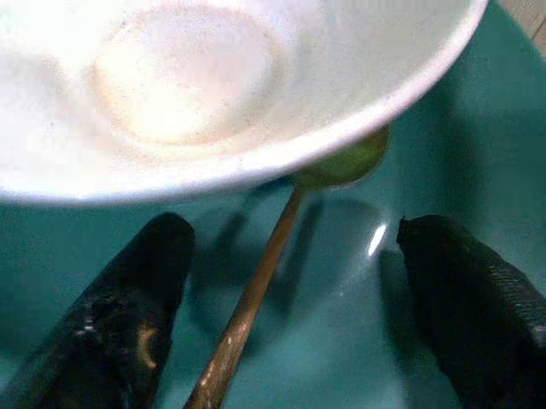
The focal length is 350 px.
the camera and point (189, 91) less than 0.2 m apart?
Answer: yes
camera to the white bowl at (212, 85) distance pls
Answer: 0.117 m
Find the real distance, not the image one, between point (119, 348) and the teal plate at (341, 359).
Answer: 0.057 m
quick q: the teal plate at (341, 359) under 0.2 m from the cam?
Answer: yes
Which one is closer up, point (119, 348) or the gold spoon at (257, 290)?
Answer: point (119, 348)
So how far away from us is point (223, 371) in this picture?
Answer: 0.073 m
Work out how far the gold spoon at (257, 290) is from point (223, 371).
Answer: 0.020 m
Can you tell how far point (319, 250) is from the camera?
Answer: 0.107 m
